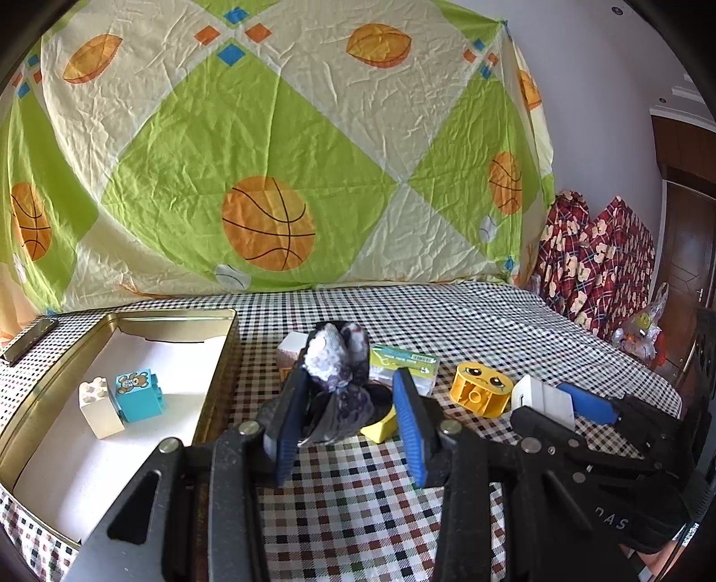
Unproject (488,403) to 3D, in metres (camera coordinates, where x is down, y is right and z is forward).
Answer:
(0.090, 0.128, 0.218)

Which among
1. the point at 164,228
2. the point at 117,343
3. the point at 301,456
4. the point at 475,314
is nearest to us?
the point at 301,456

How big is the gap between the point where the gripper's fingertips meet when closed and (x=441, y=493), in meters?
0.118

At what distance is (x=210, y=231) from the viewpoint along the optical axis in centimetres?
38.1

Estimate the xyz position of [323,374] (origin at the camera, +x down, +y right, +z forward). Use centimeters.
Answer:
(2.8, -1.1, 10.9)

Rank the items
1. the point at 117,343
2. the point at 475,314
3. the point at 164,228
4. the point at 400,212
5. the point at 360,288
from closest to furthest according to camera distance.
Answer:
the point at 117,343
the point at 164,228
the point at 475,314
the point at 400,212
the point at 360,288

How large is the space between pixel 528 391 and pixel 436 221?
1.439ft

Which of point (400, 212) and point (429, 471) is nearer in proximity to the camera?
point (429, 471)

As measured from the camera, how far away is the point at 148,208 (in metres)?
0.328

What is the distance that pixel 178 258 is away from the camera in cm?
39.0

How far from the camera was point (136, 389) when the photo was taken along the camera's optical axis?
0.170 m

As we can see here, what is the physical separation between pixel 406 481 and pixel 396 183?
0.457 meters

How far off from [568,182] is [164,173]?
1089 millimetres

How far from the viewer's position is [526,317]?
0.454m

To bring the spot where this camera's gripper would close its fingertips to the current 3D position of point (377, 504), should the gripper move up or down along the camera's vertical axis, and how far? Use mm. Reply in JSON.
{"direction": "down", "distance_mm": 97}

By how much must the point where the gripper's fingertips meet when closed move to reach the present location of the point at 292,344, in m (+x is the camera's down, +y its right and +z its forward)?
(0.006, -0.061, 0.155)

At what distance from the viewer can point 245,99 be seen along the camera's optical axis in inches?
12.29

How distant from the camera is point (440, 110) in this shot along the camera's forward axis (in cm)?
42.5

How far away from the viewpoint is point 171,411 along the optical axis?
194mm

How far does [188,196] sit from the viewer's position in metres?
0.345

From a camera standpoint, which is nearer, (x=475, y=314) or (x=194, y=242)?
(x=194, y=242)

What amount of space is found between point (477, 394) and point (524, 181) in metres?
0.639

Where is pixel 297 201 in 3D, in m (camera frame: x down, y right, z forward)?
(-0.168, -0.084, 0.412)

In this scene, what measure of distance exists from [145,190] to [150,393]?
325 mm

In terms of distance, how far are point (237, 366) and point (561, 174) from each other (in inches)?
39.01

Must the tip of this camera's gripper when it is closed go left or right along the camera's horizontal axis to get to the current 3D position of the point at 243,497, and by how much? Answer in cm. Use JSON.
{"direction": "left", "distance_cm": 2.5}

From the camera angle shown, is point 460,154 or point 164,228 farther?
point 460,154
